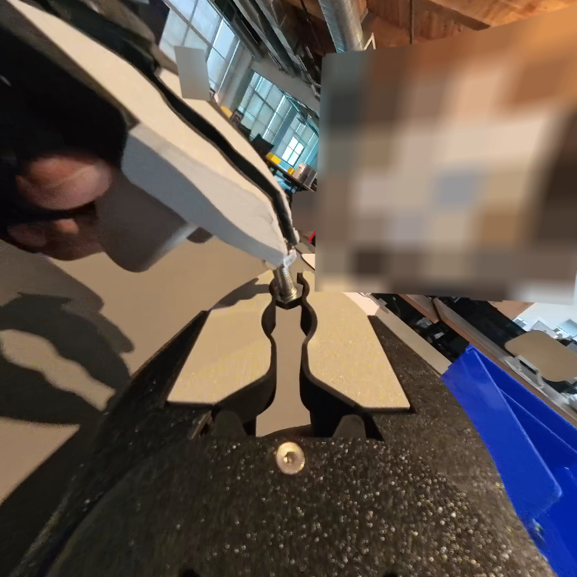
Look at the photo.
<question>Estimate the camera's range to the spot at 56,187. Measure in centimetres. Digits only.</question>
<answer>6.6</answer>
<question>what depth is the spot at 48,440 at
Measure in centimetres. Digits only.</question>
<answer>11.5</answer>
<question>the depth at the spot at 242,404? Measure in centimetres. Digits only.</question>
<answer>6.8</answer>
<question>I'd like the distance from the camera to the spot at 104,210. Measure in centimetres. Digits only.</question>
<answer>8.5</answer>
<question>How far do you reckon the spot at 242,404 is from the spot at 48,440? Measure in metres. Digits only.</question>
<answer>0.118</answer>
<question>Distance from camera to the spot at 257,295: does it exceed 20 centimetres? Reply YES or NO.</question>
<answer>NO.</answer>
